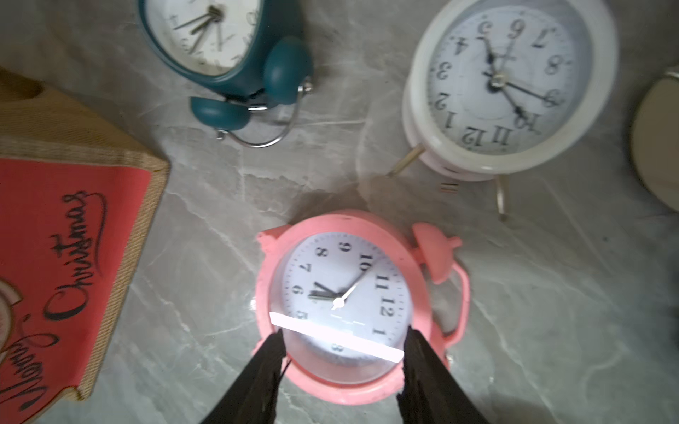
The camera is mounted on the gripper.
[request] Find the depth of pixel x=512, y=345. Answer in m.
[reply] 0.152
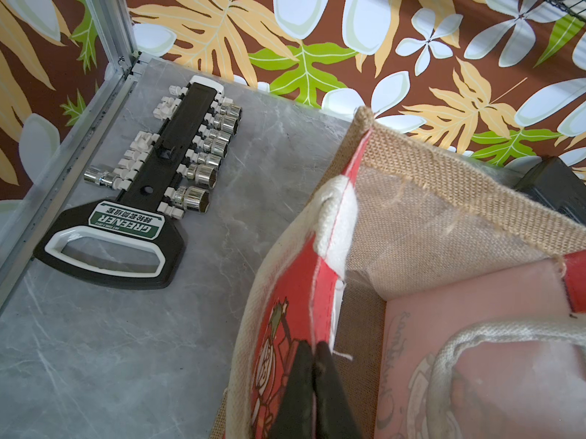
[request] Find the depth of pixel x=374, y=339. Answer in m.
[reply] 0.300
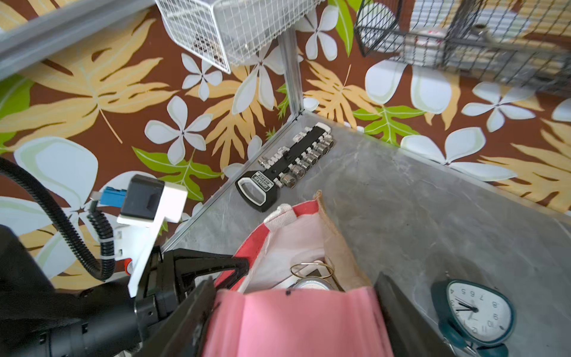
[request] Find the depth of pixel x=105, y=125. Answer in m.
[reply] 0.348
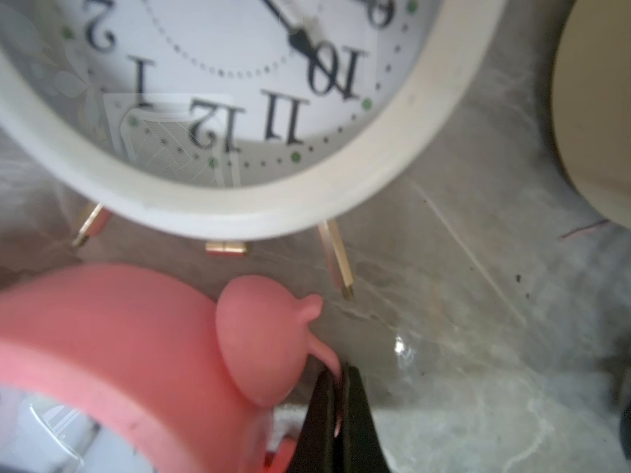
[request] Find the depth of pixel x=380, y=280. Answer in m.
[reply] 0.090
